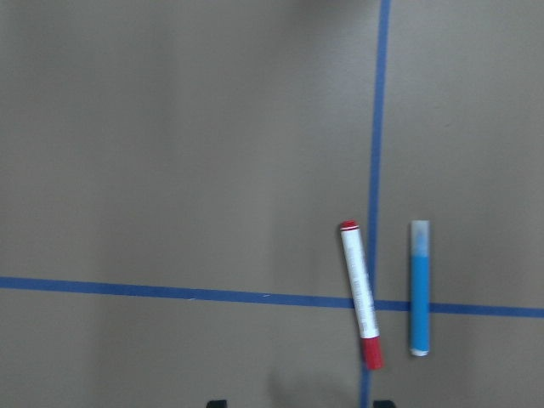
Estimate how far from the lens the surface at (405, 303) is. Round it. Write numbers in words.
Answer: Thirty-nine centimetres
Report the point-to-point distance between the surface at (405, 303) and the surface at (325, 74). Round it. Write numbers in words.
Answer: Twenty-four centimetres
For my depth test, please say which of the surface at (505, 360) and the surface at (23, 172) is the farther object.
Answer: The surface at (505, 360)
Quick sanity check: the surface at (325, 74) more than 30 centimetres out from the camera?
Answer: Yes
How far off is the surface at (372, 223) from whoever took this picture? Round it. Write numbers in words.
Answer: Thirty-nine centimetres
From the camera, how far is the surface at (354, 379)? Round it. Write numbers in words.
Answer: Thirty-nine centimetres
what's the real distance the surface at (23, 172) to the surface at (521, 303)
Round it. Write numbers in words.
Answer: Fifty centimetres
